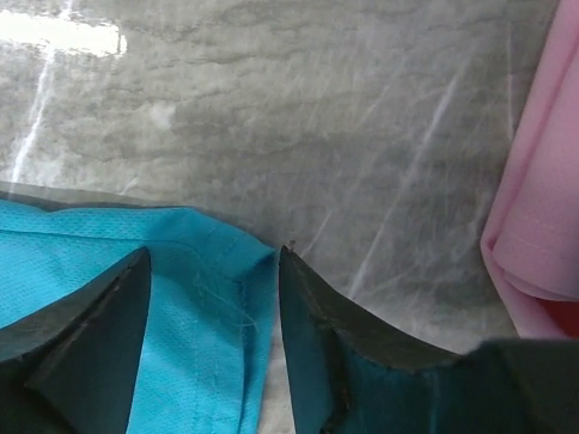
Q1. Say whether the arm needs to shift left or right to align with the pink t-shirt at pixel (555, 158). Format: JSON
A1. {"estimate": "right"}

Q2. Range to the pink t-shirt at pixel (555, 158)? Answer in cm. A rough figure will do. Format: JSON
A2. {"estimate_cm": 12}

